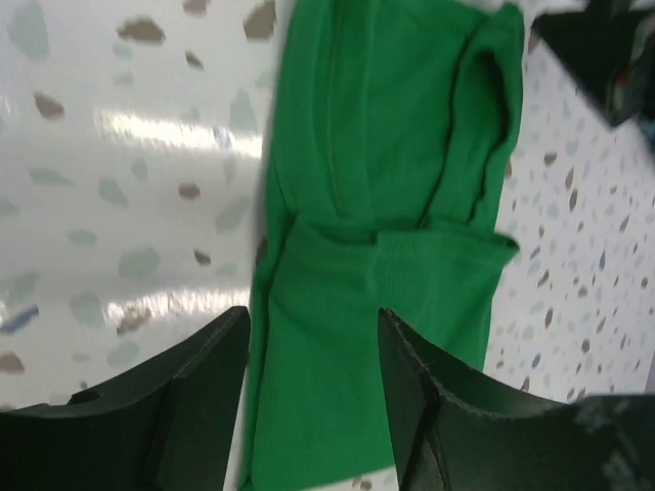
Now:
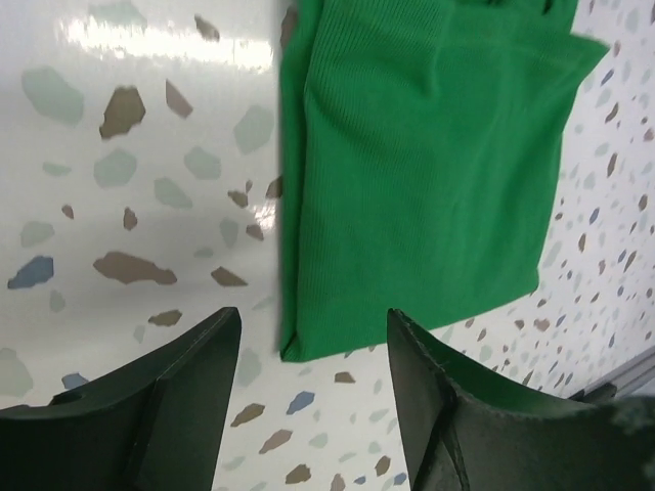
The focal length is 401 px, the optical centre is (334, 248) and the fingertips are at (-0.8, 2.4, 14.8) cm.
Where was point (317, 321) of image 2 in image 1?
[268, 466]
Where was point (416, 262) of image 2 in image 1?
[355, 420]
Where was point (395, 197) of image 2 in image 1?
[338, 372]
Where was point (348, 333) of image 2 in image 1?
[294, 477]
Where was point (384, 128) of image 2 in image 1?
[328, 322]
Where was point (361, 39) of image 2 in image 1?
[309, 272]
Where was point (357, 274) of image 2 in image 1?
[303, 431]
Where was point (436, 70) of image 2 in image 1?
[372, 277]
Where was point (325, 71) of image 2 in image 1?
[284, 287]
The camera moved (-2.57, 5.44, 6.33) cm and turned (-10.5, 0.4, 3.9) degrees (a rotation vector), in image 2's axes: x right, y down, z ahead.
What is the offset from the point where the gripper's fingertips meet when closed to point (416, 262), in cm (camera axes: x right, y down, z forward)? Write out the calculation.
Match in image 1: (355, 420)
Lens distortion: small
Corrected for the turn = (355, 420) rotated by (10.5, -0.4, -3.9) degrees = (360, 337)
Shift in y = 337 - 262 = 75 px
Pixels from centre = 337 - 248 = 89 px
Depth = (focal length · move down - pixels from centre · move ahead) / shift = (401 · 5.44 - 89 · 6.33) / 75 = (2181.44 - 563.37) / 75 = 1618.07 / 75 = 21.6 cm
Right of the camera = (x - centre x) · depth / focal length = (416 - 334) · 21.6 / 401 = 4.4 cm
Down from the camera = (y - centre y) · depth / focal length = (262 - 248) · 21.6 / 401 = 0.8 cm
Offset = (right, down, depth) - fingertips = (4.4, 0.8, 21.6) - (-0.8, 2.4, 14.8) = (5.2, -1.6, 6.8) cm
Would closing now pinch that exact spot? no
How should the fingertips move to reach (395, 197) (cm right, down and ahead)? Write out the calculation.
Match in image 1: (338, 372)
Lens distortion: small
Corrected for the turn = (338, 372) rotated by (10.5, -0.4, -3.9) degrees = (341, 295)
Shift in y = 295 - 197 = 98 px
Pixels from centre = 295 - 248 = 47 px
Depth = (focal length · move down - pixels from centre · move ahead) / shift = (401 · 5.44 - 47 · 6.33) / 98 = (2181.44 - 297.51) / 98 = 1883.93 / 98 = 19.2 cm
Right of the camera = (x - centre x) · depth / focal length = (395 - 334) · 19.2 / 401 = 2.9 cm
Down from the camera = (y - centre y) · depth / focal length = (197 - 248) · 19.2 / 401 = -2.4 cm
Offset = (right, down, depth) - fingertips = (2.9, -2.4, 19.2) - (-0.8, 2.4, 14.8) = (3.7, -4.8, 4.4) cm
Would closing now pinch that exact spot? no
